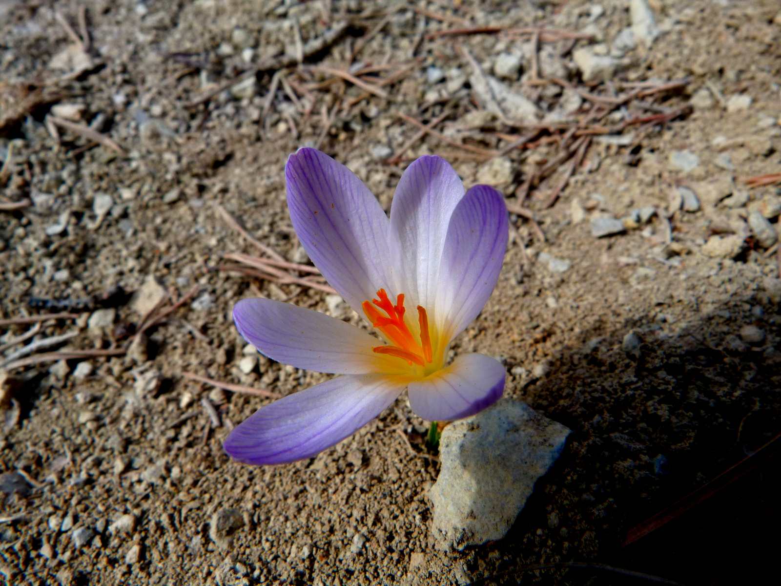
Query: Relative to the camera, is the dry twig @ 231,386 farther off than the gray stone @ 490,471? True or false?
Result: true
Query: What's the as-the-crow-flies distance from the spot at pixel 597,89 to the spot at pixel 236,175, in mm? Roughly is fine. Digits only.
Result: 104
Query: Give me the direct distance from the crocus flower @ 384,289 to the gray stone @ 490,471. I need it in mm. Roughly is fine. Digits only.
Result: 39
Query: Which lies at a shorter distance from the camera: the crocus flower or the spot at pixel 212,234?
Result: crocus flower
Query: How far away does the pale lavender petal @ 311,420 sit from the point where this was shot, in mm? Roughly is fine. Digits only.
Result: 118
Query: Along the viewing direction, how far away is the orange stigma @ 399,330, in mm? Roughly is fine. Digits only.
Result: 134
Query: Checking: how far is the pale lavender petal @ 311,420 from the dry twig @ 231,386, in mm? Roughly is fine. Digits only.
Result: 50
